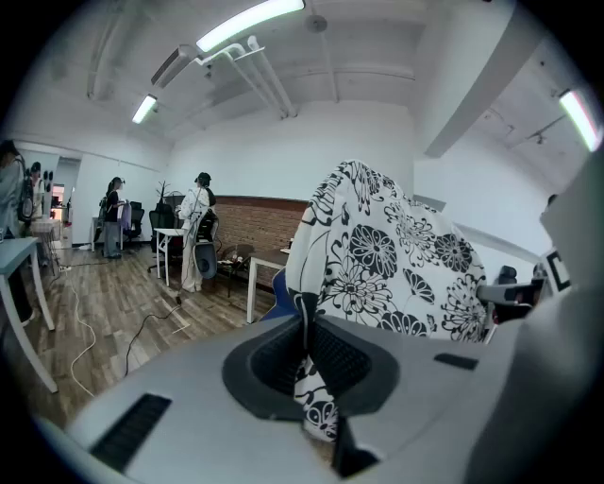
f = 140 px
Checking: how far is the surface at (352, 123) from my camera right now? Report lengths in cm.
Roughly 151.7 centimetres.
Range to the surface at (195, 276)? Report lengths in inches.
Roughly 65.1 inches.
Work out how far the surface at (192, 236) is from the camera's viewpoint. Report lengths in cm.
Roughly 149.8 centimetres.
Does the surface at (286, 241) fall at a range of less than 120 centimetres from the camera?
No.
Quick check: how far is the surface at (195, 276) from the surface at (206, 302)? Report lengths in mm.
Roughly 427 millimetres.
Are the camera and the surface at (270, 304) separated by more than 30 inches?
Yes.
